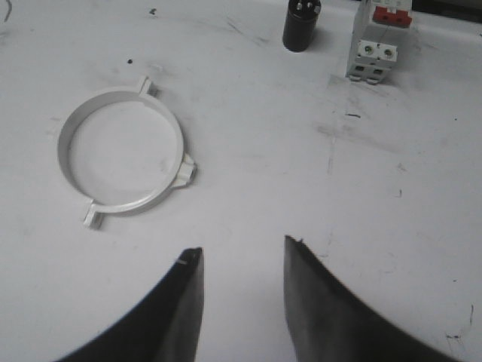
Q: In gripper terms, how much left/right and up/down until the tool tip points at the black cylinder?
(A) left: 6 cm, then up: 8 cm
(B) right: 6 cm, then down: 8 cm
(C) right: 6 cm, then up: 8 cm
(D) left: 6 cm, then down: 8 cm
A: C
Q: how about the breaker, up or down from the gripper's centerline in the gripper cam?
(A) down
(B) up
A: B
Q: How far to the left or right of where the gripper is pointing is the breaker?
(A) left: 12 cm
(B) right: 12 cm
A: B
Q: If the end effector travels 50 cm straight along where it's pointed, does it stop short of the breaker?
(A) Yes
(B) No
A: B
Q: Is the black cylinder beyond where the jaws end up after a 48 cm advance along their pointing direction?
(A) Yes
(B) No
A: B
